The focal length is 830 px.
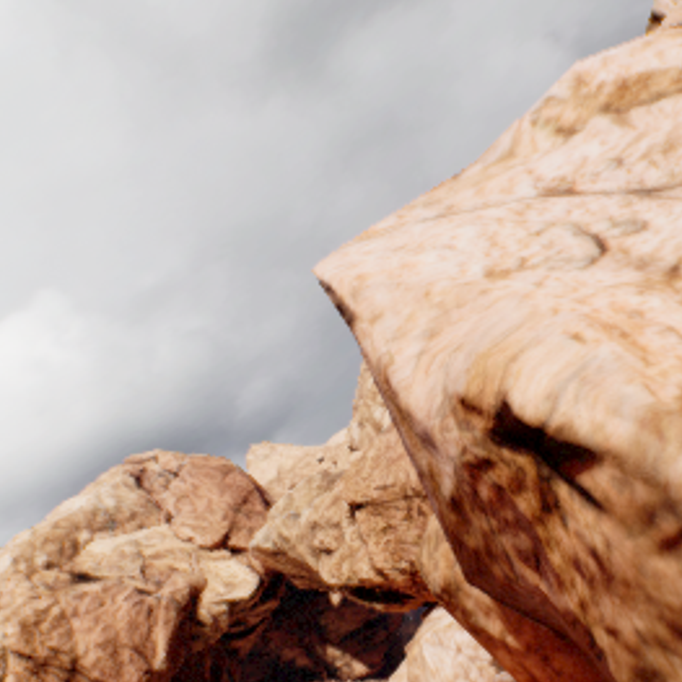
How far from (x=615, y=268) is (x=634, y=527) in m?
5.73

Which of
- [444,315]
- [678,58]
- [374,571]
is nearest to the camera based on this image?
[444,315]

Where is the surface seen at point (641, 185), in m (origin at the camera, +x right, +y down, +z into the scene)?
(5.68, -2.83, 15.37)

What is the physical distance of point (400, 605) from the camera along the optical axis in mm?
71959

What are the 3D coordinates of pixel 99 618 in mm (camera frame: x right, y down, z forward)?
(-22012, 26132, 77186)

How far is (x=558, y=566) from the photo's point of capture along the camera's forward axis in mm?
9690

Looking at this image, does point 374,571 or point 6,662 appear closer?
point 374,571

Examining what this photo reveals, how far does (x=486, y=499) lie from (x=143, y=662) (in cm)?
7446

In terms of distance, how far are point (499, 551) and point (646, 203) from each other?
719cm

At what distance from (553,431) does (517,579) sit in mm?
3247

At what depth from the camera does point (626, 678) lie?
907 centimetres

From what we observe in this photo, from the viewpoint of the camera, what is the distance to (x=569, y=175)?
54.5ft

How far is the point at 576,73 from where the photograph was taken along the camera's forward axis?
59.4ft

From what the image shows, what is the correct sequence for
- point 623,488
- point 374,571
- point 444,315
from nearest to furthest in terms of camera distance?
1. point 623,488
2. point 444,315
3. point 374,571

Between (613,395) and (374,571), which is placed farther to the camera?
(374,571)

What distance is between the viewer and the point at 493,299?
39.9 feet

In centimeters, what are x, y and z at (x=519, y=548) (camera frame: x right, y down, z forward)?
(237, 275, 1044)

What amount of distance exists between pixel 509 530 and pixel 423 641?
58813 mm

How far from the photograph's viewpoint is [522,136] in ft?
60.8

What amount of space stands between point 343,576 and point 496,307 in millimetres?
63301

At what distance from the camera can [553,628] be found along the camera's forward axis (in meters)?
12.3

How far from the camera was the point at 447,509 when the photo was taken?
1200 centimetres
